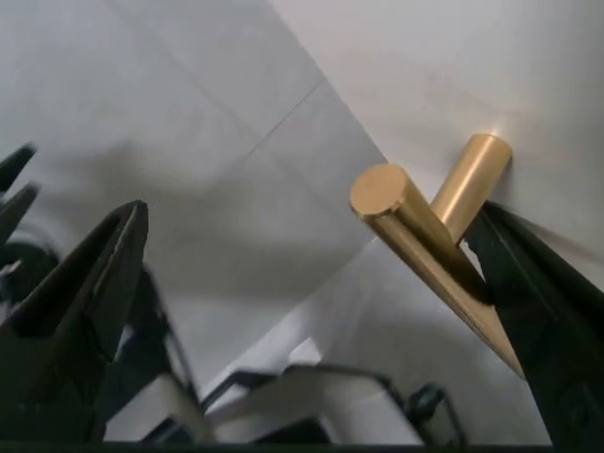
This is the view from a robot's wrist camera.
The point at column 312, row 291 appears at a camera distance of 35.4 inches.
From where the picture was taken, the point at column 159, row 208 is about 25.5 inches away.
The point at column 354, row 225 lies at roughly 32.1 inches from the camera.
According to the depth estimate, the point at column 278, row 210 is 28.5 inches from the camera.
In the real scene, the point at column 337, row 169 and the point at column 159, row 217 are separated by 12.2 inches, point to point.
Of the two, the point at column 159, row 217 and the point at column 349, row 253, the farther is the point at column 349, row 253.
